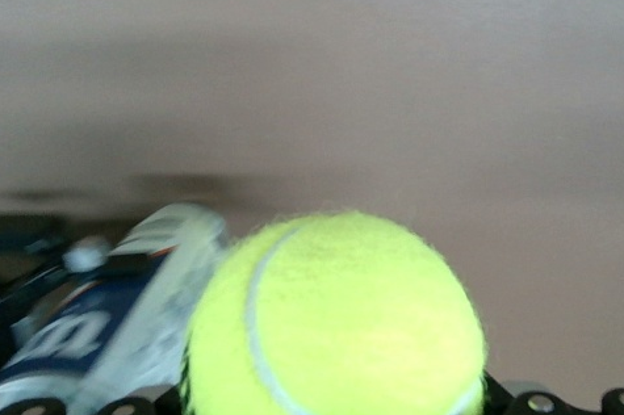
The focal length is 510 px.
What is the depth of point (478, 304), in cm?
44.5
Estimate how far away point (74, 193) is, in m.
0.382
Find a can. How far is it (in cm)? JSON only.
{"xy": [111, 343], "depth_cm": 23.1}
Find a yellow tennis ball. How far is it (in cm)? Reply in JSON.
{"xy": [336, 353], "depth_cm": 10.0}
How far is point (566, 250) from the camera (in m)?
0.439
